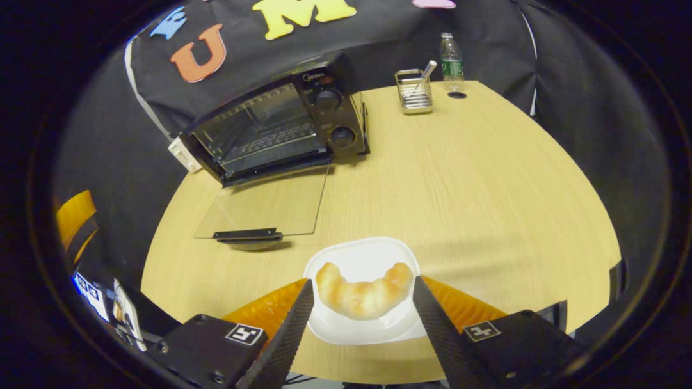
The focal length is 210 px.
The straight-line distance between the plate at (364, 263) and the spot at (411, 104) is 381 mm.
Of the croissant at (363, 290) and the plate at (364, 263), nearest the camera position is the croissant.
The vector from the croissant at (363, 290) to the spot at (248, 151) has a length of 366 mm.
